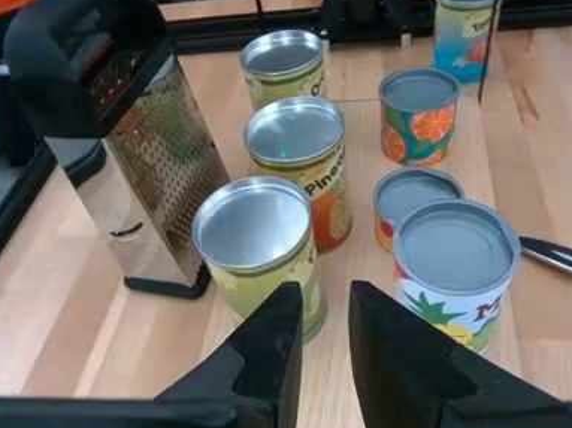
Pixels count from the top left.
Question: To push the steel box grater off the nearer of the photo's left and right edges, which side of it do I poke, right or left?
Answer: right

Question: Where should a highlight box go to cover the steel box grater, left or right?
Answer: left

